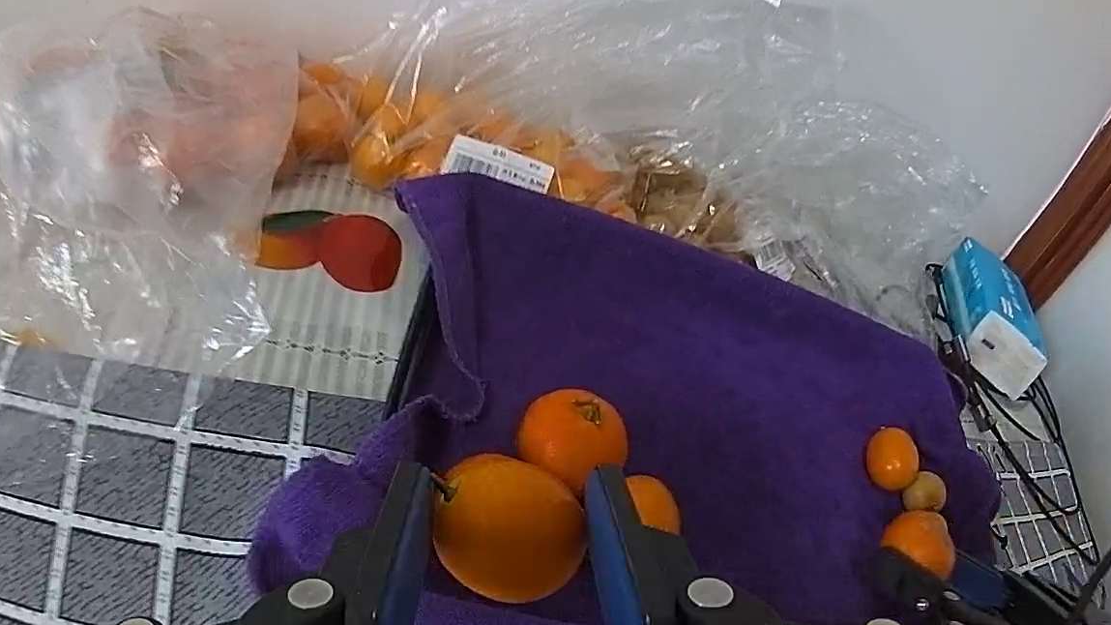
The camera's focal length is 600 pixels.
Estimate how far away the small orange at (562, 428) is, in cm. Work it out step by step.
Physical size ~ 3.9 cm
Edge pixels: (528, 406), (617, 464)
Size in the image = sqrt((617 - 528)**2 + (464 - 406)**2) = 106 px
Distance from the camera = focal length * physical size / size in the image = 600 * 3.9 / 106 = 22.1 cm
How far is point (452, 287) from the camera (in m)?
0.244
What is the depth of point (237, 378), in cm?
21.6
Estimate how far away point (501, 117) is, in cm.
31.8
